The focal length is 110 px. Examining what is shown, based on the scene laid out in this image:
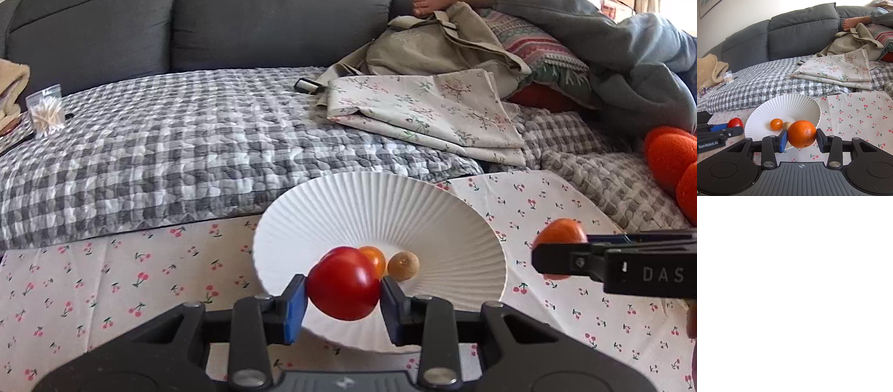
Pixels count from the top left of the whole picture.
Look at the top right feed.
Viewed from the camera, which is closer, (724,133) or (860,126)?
(724,133)

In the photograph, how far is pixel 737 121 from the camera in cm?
21.3

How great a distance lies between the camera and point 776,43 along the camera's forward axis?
0.84m

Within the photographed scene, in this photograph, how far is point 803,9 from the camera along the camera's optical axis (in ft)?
2.48

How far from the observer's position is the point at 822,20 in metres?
0.69

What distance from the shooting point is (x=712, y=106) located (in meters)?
0.53

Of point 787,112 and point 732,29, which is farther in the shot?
point 732,29

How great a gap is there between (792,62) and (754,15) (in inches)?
32.52

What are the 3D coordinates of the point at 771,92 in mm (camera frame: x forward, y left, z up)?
(437, 90, 24)

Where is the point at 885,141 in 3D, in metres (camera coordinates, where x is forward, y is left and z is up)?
(0.177, -0.201, -0.094)

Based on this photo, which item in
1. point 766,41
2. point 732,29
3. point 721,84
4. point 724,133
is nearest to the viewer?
point 724,133

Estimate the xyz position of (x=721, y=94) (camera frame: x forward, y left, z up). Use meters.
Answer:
(0.530, 0.408, 0.024)

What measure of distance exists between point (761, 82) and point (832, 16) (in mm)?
727

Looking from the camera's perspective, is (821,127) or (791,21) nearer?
(821,127)

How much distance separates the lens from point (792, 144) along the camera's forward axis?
0.411ft

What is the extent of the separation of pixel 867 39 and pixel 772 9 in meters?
0.99

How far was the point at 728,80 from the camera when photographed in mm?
662

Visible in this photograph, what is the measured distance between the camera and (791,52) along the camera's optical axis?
807 millimetres

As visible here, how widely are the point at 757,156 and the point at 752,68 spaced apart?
0.73m

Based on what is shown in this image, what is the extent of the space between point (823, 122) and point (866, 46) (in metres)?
0.41

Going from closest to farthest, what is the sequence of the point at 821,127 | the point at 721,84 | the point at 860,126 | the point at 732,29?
the point at 860,126 < the point at 821,127 < the point at 721,84 < the point at 732,29

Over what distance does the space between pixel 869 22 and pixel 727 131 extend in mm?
821

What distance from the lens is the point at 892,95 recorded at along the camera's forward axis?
0.838 feet
